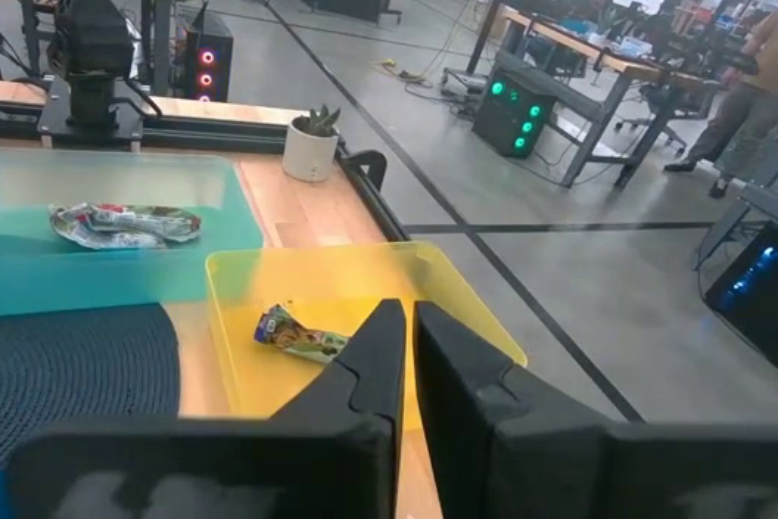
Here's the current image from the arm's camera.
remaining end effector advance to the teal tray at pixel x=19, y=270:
9.8 inches.
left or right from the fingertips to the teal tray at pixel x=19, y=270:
Left.
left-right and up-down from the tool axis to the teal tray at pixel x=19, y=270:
11.1 inches to the left and 3.6 inches down.
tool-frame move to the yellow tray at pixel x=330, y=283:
1.6 inches to the left, 6.3 inches down and 14.8 inches forward.
